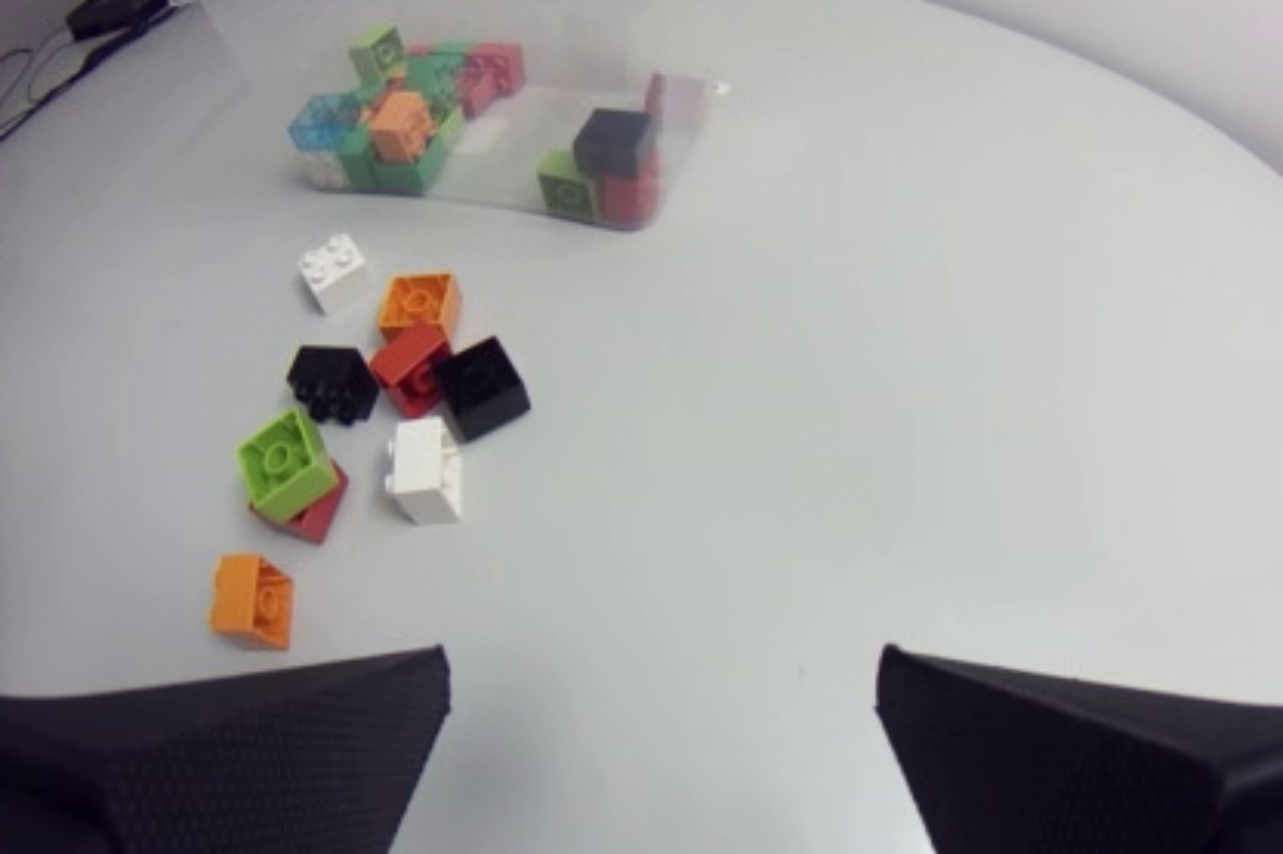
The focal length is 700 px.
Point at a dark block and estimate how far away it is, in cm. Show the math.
Location: (476, 377)
Edge pixels: (448, 405), (518, 372)
Apparent size = sqrt((518 - 448)^2 + (405 - 372)^2) = 77 px
True size: about 3.3 cm
Distance from the camera = focal length * true size / apparent size = 700 * 3.3 / 77 = 30.0 cm
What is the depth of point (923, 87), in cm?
42.5
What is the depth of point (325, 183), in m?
0.368
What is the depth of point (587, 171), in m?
0.314
